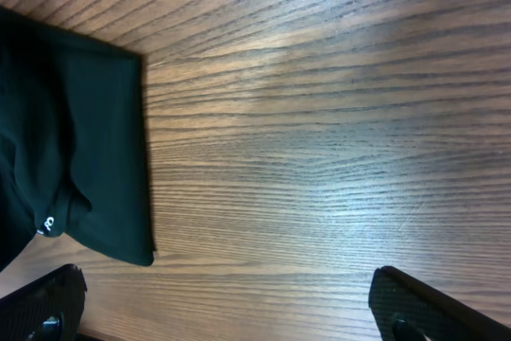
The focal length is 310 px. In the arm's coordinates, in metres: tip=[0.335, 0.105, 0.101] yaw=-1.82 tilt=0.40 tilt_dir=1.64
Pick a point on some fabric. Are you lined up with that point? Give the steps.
Fabric: pixel (37, 165)
Going straight down, the gripper lands at: (297, 138)
Offset right in the image: about -0.184 m
Offset up in the image: about -0.040 m
Image right, in the arm's axes = (cos(yaw), sin(yaw)) = (cos(-1.82), sin(-1.82)) = (-0.247, -0.969)
Image up, in the arm's axes = (-sin(yaw), cos(yaw)) = (0.969, -0.247)
Move = offset right * image right + offset up * image up = -0.184 * (-0.247, -0.969) + (-0.040) * (0.969, -0.247) = (0.007, 0.188) m
Target = tip + move = (0.335, 0.105) + (0.007, 0.188) = (0.342, 0.293) m
Distance to move = sqrt(0.007^2 + 0.188^2) = 0.188 m
Lined up (within 0.02 m)? 0.188 >= 0.02, so no
